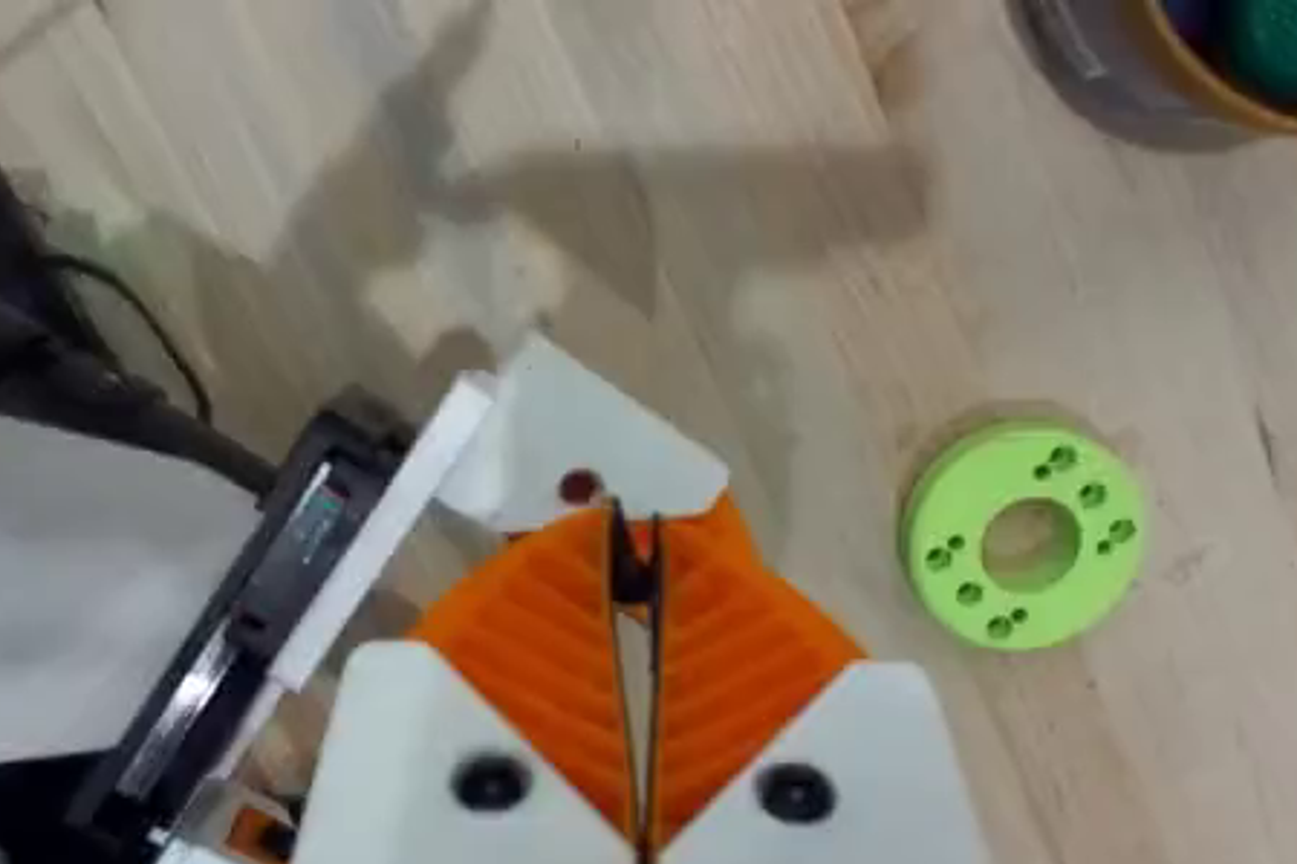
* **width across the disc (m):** 0.085
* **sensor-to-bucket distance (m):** 0.316
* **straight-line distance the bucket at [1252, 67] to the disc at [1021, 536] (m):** 0.174
